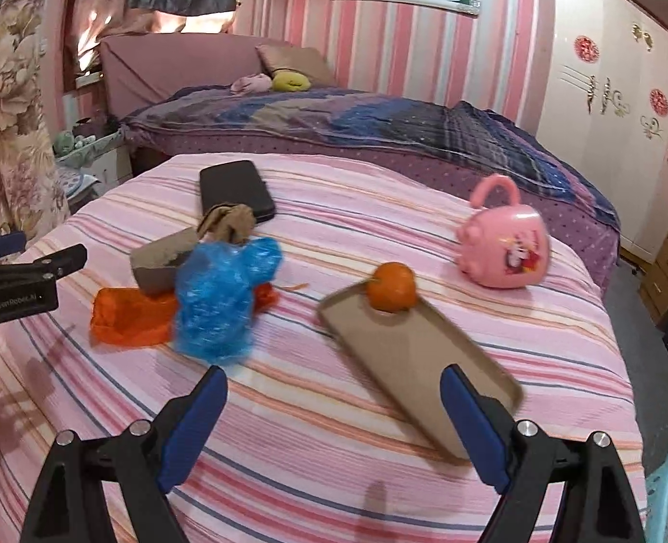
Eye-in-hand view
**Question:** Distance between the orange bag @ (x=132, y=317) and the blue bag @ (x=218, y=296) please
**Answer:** 0.098 m

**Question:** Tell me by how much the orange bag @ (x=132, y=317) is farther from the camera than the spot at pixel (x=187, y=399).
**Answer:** 0.106 m

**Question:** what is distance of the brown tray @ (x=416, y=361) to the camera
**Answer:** 0.181 m

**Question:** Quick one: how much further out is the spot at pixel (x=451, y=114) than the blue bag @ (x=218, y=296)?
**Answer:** 1.232 m

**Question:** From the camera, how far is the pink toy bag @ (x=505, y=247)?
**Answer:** 0.215 m

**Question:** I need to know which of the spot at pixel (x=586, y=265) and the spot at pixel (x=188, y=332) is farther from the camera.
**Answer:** The spot at pixel (x=586, y=265)

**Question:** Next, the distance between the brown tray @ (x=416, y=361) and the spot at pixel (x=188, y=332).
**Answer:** 0.140 m

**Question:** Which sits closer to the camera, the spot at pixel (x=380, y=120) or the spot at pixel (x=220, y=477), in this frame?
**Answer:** The spot at pixel (x=220, y=477)

